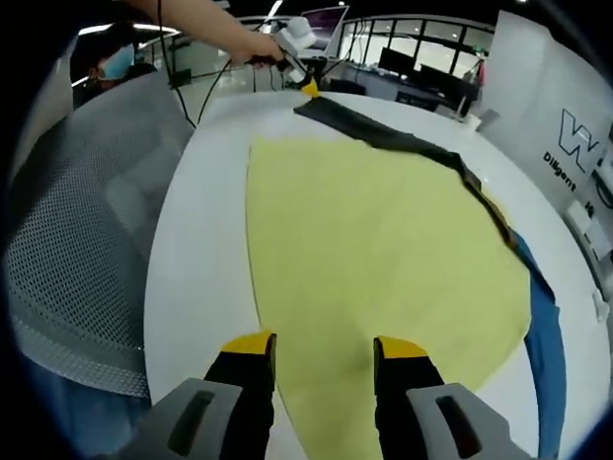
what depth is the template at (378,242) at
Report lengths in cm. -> 18.2 centimetres
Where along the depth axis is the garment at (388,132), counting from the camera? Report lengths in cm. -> 34.1 centimetres
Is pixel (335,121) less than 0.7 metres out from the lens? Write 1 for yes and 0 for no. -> 1
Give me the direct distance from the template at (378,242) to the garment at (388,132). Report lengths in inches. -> 10.5 inches
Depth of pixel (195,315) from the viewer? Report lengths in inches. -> 5.0 inches
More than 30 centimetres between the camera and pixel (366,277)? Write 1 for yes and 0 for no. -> 0
